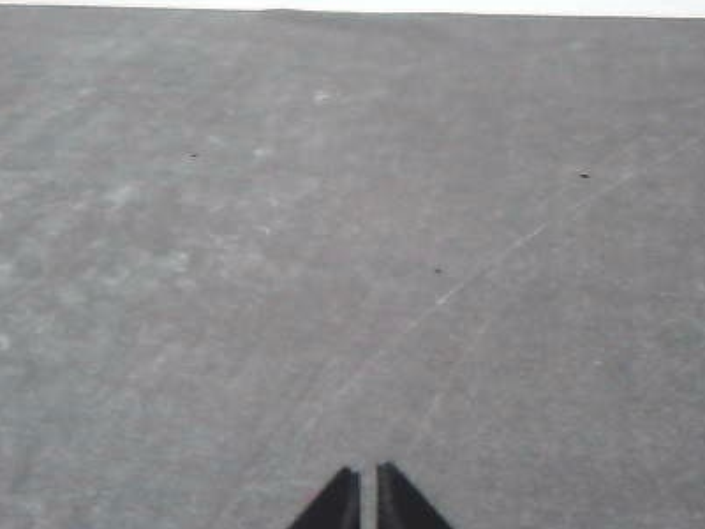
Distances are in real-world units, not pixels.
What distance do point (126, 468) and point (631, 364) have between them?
0.630 feet

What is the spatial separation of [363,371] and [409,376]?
0.71 inches

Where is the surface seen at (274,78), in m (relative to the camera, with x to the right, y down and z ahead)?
(-0.056, -0.133, 0.581)

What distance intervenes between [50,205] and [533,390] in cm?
27.9

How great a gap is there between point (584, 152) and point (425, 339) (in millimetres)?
197

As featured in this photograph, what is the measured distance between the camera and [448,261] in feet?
1.222

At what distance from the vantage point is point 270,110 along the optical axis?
53.4cm

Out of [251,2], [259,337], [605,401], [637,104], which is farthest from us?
[251,2]

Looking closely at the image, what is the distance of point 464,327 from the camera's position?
331mm

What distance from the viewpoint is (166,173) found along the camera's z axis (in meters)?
0.461

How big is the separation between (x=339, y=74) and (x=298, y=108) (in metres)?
0.064

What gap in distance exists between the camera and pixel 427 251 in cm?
38.2

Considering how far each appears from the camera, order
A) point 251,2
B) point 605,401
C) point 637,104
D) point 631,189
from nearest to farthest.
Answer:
1. point 605,401
2. point 631,189
3. point 637,104
4. point 251,2

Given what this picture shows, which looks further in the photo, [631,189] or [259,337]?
[631,189]

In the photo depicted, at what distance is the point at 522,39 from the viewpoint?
63.3 centimetres

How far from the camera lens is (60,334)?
0.337 m

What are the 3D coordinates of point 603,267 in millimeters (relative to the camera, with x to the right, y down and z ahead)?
(115, 1, 364)

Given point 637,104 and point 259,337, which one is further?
point 637,104

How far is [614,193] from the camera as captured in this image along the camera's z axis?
1.386ft

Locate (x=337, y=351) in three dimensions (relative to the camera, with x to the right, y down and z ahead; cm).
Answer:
(-0.6, 3.5, 32.1)

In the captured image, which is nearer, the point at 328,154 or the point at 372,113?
the point at 328,154

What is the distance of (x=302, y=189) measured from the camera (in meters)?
0.440

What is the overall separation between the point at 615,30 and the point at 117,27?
1.355ft
